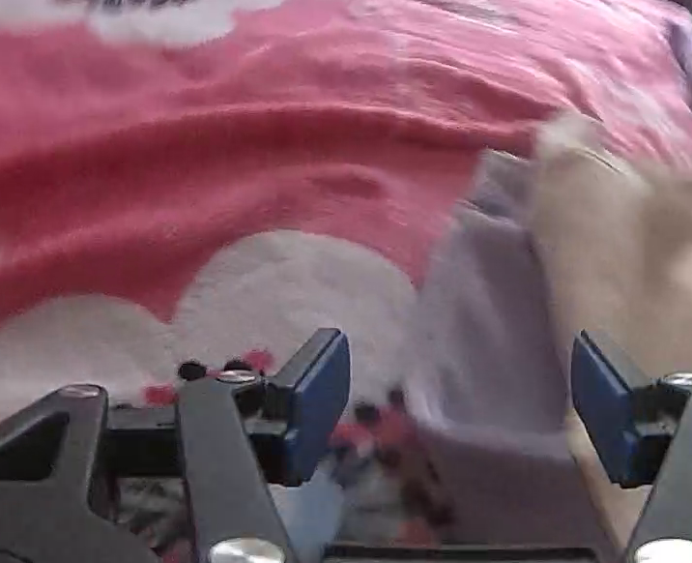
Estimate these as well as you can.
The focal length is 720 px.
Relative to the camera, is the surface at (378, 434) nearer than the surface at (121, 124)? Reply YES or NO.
YES
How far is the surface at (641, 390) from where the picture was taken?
About 0.103 m
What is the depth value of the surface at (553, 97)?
About 0.450 m
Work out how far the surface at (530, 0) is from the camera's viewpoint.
About 0.648 m
